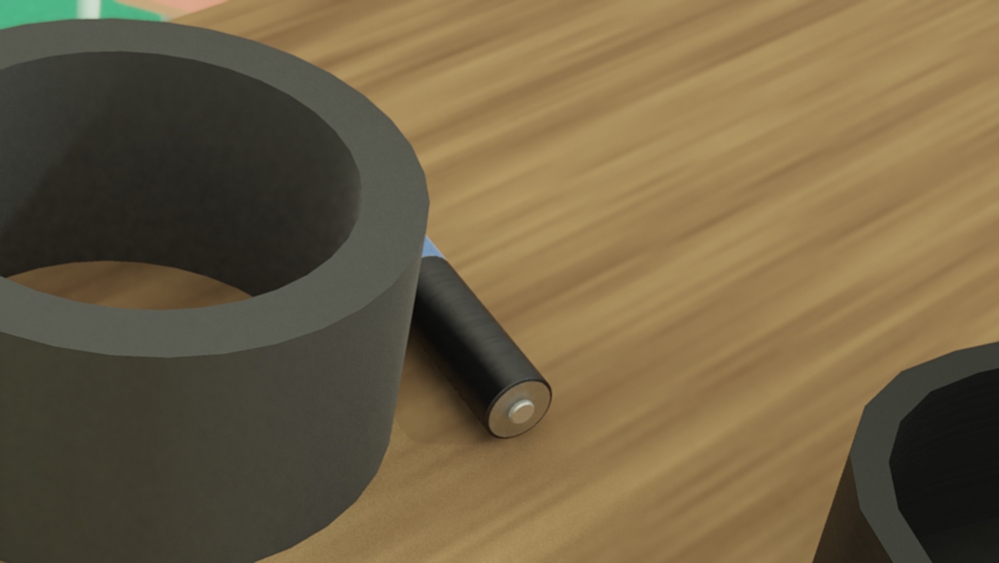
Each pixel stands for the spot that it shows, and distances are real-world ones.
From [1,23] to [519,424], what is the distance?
185.7 cm

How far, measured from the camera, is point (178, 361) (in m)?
0.344

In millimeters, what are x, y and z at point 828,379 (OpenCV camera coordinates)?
(65, 19, 445)

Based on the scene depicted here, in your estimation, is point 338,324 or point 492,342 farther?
point 492,342

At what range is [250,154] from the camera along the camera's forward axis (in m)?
0.419

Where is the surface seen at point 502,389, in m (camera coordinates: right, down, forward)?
(0.001, 0.020, 0.405)

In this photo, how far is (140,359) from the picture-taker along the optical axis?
1.122 ft

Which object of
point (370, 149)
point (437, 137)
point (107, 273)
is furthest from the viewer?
point (437, 137)

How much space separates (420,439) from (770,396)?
2.86 inches

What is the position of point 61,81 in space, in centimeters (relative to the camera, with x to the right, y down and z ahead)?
(-8.0, -3.6, 40.9)

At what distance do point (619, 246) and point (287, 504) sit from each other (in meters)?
0.121

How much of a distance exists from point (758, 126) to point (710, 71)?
0.024 meters

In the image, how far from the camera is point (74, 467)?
0.355 metres

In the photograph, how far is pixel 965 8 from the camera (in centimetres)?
58.0

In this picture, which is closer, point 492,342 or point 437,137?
point 492,342

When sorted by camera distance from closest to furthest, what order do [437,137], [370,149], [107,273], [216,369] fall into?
[216,369] < [370,149] < [107,273] < [437,137]

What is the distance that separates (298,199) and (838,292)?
12.2 cm

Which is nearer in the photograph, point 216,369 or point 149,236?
point 216,369

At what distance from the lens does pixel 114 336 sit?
1.130 ft

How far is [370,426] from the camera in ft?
1.264

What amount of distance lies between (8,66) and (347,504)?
0.324ft

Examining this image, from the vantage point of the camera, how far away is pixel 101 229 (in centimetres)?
43.3

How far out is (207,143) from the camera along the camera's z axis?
1.381 ft
